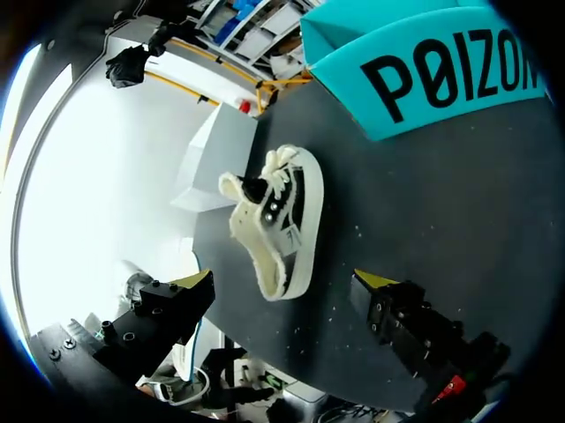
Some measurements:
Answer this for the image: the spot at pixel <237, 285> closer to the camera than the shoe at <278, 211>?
No.

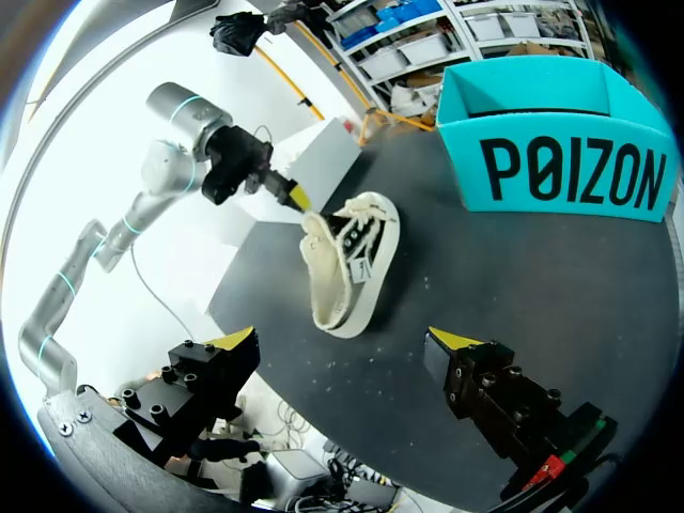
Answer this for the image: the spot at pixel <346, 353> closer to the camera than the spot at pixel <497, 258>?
No.

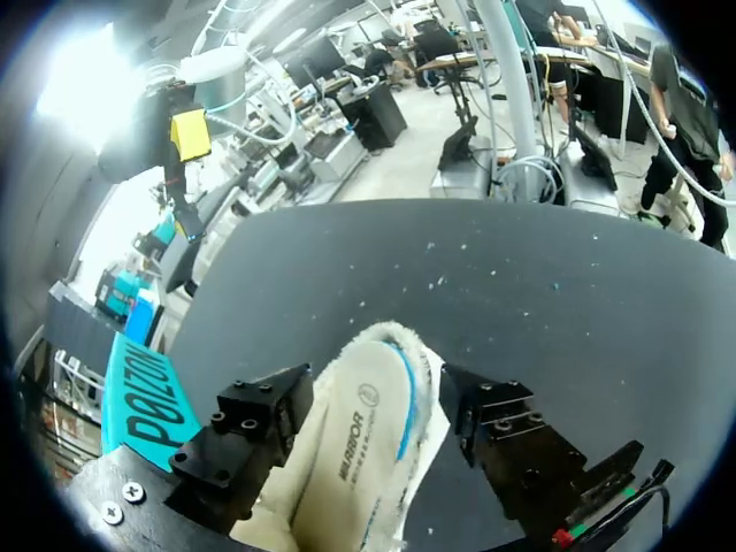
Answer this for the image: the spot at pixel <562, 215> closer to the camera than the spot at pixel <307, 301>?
Yes.

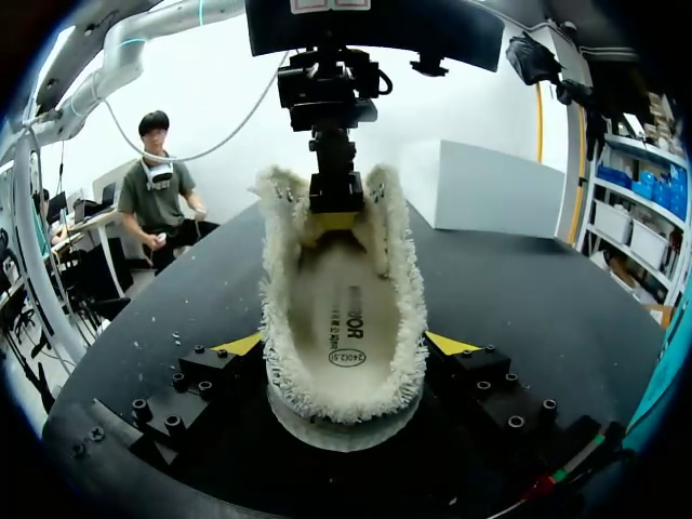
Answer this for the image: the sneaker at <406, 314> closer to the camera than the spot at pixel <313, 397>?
No.

